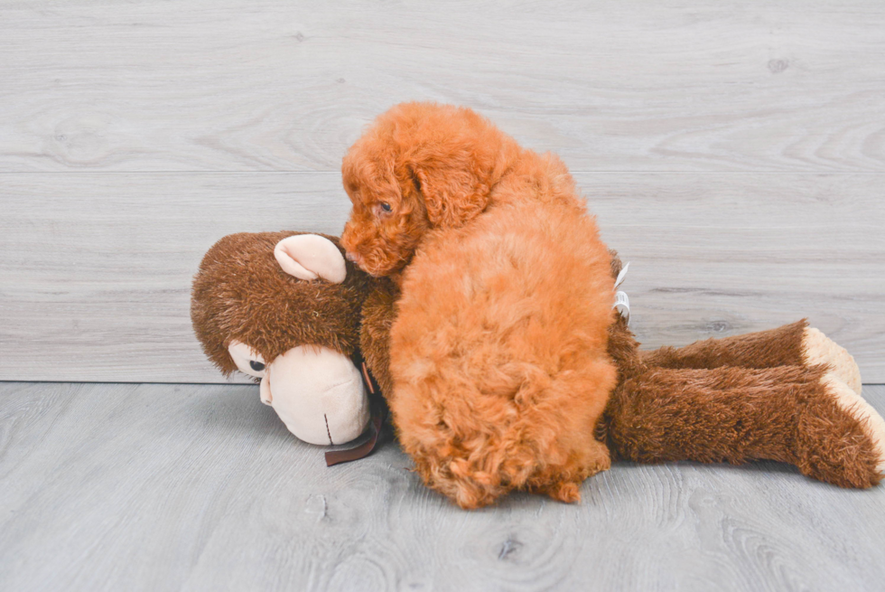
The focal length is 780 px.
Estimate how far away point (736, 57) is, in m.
0.699
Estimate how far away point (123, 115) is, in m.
0.720
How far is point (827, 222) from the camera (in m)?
0.727
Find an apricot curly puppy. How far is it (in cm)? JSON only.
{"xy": [485, 304], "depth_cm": 49.9}
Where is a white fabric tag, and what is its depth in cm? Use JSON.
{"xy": [622, 296], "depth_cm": 61.9}
